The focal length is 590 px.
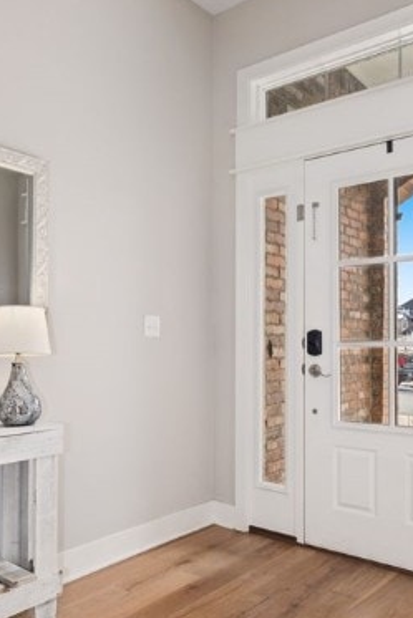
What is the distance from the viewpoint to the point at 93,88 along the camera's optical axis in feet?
9.94

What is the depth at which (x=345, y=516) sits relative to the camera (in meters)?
3.13

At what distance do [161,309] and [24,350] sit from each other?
125cm

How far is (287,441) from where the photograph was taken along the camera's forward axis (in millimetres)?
3390

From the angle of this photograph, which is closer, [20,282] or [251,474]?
[20,282]

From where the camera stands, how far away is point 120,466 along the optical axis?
3.12m

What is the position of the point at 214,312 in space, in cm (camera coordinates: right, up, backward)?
(5, -2, -378)

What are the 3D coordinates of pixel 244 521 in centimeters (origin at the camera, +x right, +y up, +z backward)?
(23, -126, -354)

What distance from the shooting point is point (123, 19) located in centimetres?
320

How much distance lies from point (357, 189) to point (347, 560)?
1940mm

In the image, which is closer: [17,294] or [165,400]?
[17,294]

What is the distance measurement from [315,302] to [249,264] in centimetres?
52

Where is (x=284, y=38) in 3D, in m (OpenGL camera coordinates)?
(0.46, 1.60, -3.48)

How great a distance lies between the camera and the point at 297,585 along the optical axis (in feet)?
9.05

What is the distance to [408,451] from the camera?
291 centimetres

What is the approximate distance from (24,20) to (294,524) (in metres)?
2.93

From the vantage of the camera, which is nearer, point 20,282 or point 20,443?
point 20,443

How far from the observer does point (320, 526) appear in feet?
10.6

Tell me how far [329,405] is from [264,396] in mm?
452

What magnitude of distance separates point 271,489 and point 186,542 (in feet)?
1.86

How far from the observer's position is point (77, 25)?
9.65 ft

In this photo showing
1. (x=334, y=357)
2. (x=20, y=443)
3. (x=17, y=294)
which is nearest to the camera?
(x=20, y=443)

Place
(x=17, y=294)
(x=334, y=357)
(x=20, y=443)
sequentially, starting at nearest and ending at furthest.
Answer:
(x=20, y=443) < (x=17, y=294) < (x=334, y=357)
